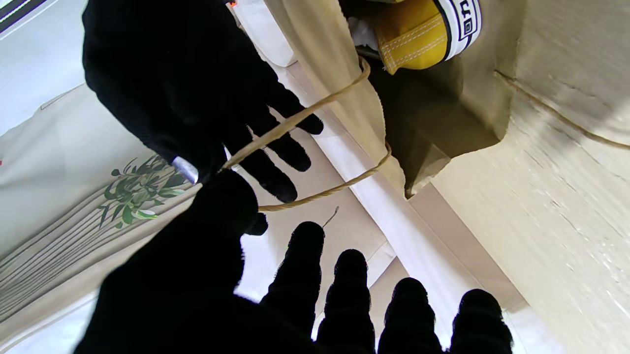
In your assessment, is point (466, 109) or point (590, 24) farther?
point (466, 109)

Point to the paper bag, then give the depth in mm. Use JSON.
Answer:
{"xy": [458, 112], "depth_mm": 250}

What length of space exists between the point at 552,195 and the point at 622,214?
4.6cm

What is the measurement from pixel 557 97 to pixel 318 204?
1.625ft

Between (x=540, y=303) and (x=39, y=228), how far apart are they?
3.635 feet

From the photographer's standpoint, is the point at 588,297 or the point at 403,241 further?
the point at 403,241

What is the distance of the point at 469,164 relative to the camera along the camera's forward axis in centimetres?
29.2

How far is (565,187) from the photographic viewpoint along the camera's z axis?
0.626 ft

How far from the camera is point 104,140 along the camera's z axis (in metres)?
0.837

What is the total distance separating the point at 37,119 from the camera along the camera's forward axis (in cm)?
93.7

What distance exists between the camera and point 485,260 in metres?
0.406

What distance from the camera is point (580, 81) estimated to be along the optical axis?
0.460 ft

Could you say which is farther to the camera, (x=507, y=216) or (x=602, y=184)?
(x=507, y=216)

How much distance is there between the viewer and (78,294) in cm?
60.7

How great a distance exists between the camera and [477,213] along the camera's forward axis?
0.339 m

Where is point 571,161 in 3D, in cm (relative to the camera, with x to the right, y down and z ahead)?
(16.6, -1.3, 17.4)

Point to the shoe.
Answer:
(418, 34)

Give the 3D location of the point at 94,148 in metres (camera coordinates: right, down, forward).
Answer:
(-0.695, -0.103, 0.830)

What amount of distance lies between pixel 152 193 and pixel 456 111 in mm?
725
